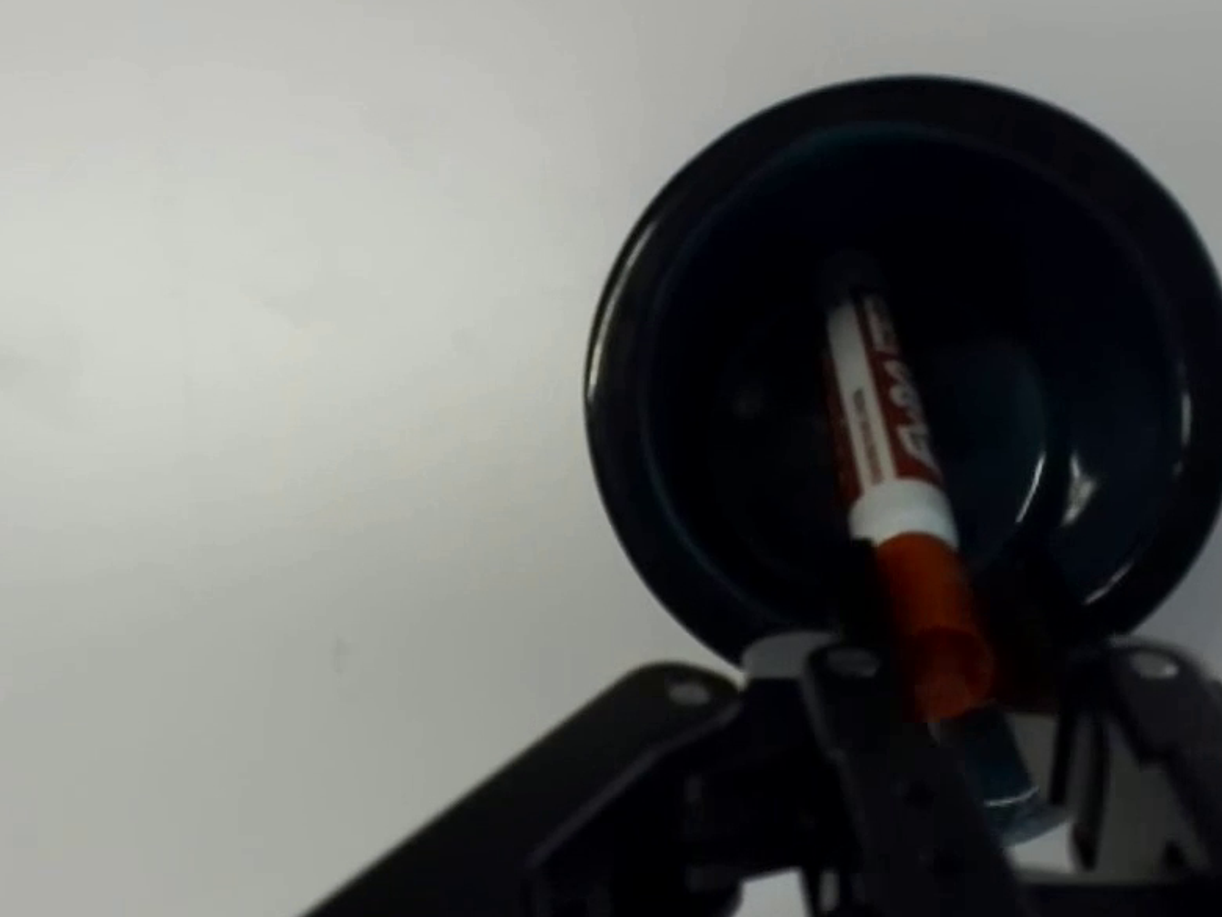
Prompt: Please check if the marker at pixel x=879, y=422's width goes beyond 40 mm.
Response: Nope.

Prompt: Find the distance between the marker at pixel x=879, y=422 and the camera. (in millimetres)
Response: 195

